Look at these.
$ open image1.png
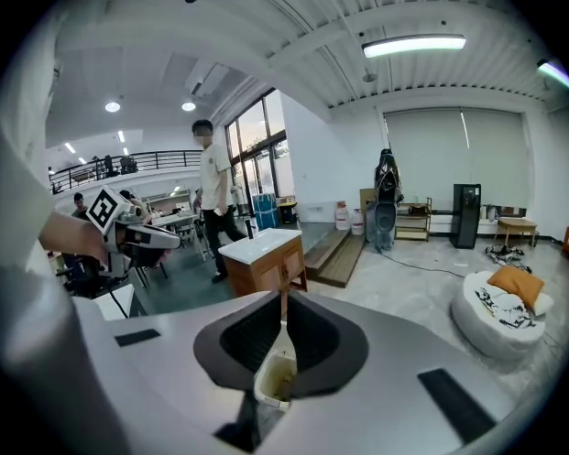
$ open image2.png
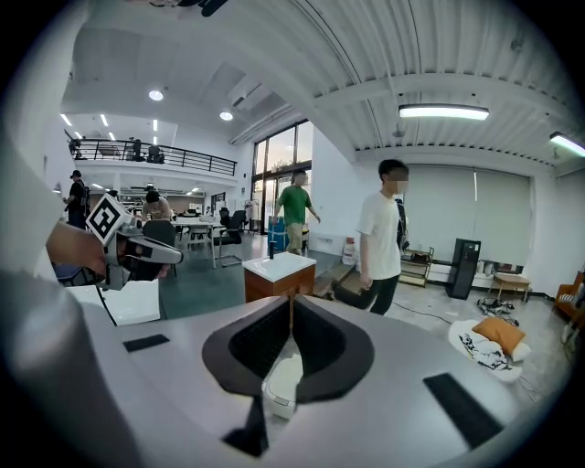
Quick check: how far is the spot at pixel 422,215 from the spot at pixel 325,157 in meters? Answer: Looks like 2.86 m.
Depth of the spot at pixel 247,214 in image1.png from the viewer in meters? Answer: Estimated at 5.93 m.
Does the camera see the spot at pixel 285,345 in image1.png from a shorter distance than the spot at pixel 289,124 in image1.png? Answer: Yes.
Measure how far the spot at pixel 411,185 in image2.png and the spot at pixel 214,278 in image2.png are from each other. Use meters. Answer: Around 4.15 m.
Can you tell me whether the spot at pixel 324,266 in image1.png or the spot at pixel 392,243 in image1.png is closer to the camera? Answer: Going with the spot at pixel 324,266 in image1.png.
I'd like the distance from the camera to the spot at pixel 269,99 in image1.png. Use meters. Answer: Roughly 3.76 m from the viewpoint.
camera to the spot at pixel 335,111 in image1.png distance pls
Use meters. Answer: Roughly 2.49 m.
